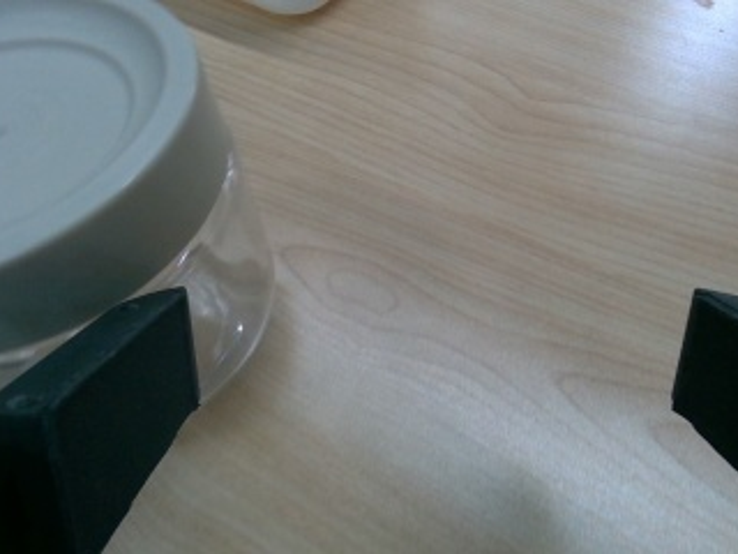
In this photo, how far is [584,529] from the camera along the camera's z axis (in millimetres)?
126

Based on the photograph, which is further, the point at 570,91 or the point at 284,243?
the point at 570,91

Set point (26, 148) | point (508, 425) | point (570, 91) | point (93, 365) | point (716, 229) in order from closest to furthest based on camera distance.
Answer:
point (93, 365), point (26, 148), point (508, 425), point (716, 229), point (570, 91)

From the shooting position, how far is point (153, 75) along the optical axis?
0.307 ft

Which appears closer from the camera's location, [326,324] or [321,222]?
[326,324]

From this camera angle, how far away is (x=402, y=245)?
175 millimetres

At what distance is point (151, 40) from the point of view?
0.10 m

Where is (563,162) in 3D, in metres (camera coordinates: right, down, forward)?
(0.077, -0.045, 0.194)

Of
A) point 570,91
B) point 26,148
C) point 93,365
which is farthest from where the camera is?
point 570,91

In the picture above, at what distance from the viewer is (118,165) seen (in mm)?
78

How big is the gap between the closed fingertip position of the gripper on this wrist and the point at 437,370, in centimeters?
4.5

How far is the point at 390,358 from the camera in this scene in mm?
153

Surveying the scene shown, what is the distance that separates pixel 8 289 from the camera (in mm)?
73

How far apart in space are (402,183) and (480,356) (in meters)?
0.07

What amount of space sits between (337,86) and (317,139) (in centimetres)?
3.5

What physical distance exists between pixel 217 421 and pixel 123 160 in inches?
3.50

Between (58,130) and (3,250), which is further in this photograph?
(58,130)

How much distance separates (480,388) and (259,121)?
0.465 feet

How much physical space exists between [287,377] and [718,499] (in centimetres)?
12.3

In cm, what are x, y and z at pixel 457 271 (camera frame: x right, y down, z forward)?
(3.0, -0.2, 16.9)

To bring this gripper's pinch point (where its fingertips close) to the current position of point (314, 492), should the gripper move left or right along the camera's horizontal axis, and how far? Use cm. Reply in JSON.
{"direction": "left", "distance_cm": 2.8}

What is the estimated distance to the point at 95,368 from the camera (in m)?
0.06

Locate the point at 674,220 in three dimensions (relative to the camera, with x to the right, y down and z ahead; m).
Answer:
(0.112, -0.021, 0.178)

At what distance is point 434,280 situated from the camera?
6.59 inches

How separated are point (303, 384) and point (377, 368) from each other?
22 mm

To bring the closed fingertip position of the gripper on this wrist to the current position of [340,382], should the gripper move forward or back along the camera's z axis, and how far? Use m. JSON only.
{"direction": "forward", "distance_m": 0.038}

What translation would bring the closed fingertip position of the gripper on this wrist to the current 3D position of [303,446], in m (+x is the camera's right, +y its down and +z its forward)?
(-0.031, 0.041, 0.028)
